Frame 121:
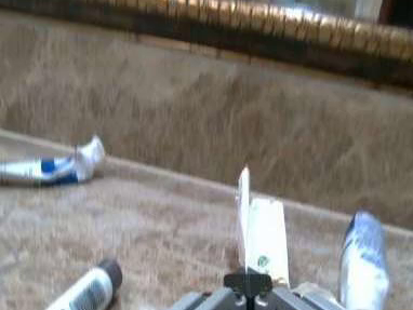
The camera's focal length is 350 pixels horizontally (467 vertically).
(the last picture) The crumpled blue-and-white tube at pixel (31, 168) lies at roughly 41.0 centimetres from the camera.
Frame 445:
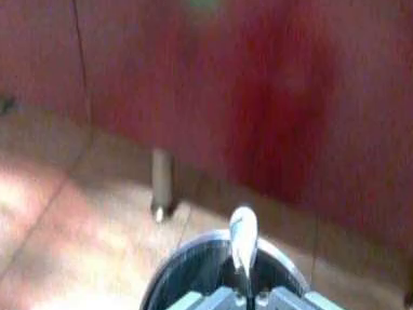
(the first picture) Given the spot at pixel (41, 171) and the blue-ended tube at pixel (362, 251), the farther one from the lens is the spot at pixel (41, 171).
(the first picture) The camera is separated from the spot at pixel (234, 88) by 44.2 centimetres.
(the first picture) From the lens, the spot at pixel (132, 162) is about 49.1 centimetres away.
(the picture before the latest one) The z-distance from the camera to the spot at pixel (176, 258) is 32.0 centimetres.
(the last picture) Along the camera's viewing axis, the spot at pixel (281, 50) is 48.4 centimetres out.
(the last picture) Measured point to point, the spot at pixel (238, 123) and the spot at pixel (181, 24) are 14.7 centimetres apart.
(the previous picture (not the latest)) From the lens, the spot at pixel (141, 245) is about 32.9 centimetres away.
